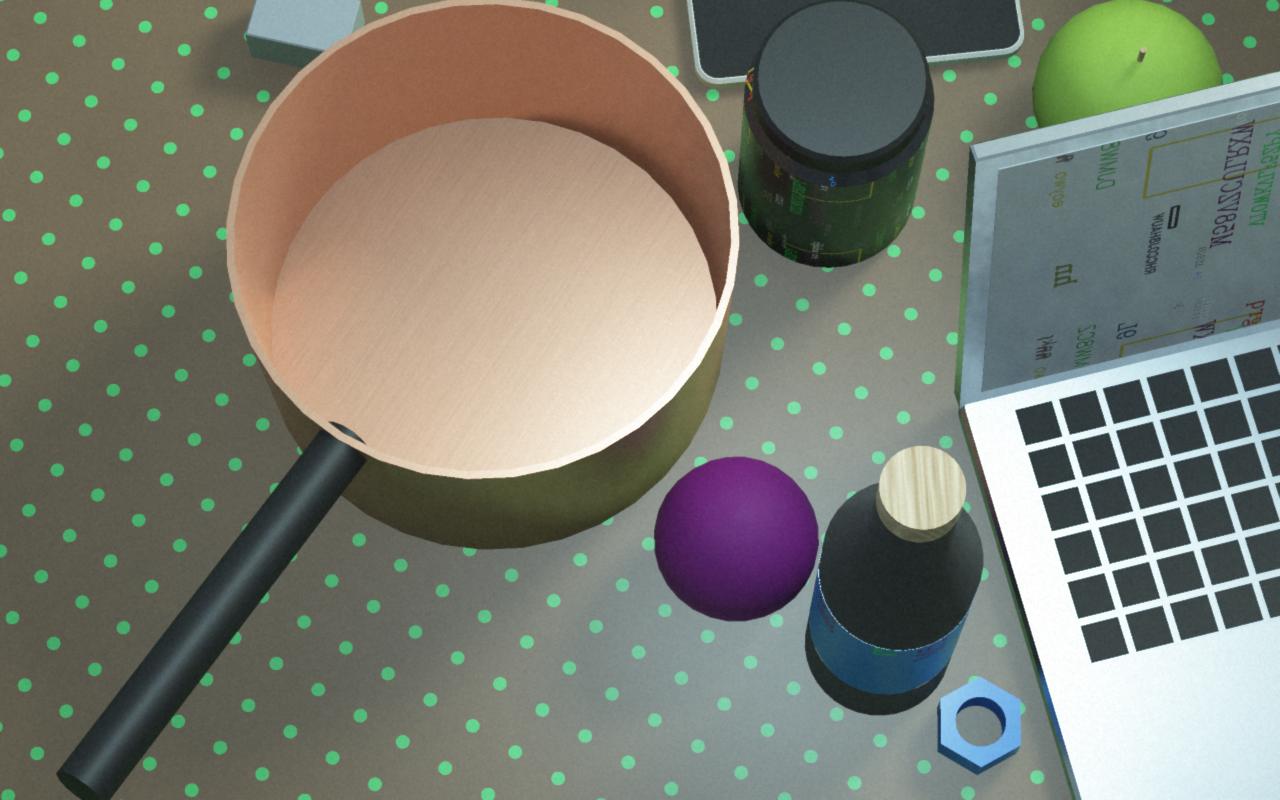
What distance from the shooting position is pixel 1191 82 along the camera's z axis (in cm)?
138.4

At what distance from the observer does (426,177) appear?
56.69 inches

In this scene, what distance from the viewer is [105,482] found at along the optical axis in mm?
1403

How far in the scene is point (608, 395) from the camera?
1.410 m

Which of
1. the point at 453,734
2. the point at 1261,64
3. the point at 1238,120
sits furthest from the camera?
the point at 1261,64

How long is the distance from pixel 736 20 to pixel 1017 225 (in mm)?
223

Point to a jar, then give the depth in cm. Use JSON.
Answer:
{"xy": [834, 133], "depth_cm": 132.1}

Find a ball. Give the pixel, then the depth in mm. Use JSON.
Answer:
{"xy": [736, 539], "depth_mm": 1328}

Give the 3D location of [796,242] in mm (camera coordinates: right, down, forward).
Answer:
(65, -66, 1404)

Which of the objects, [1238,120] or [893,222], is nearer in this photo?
[1238,120]

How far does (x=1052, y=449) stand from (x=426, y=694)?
0.277 meters

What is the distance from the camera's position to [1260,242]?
4.405 ft

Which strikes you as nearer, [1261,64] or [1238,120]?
[1238,120]

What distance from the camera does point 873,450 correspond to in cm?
140.7

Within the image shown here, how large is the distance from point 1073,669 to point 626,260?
0.255 metres

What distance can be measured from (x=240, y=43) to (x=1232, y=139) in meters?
0.445

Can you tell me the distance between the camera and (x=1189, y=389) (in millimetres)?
1402

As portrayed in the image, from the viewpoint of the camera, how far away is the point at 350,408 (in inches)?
55.46

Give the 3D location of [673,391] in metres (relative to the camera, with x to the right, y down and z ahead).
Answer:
(0.013, -0.003, 1.294)
